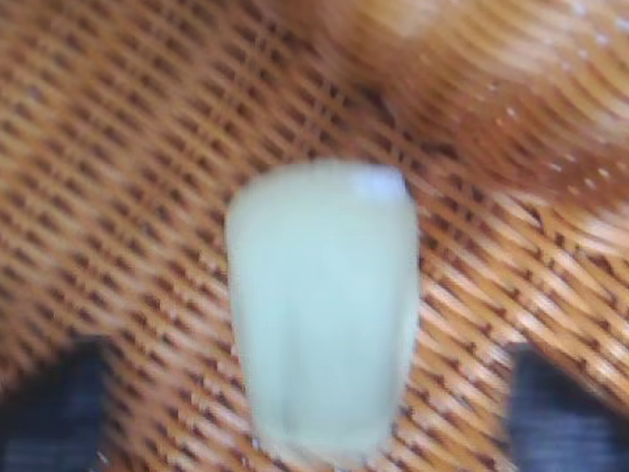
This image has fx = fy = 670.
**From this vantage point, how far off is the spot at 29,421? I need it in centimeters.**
9.4 centimeters

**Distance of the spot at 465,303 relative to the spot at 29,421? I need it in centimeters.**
11.1 centimeters

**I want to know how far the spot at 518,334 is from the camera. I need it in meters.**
0.172 meters

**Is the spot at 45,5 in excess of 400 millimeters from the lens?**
no

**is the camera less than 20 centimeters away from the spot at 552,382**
yes

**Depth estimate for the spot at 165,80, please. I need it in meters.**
0.174 meters

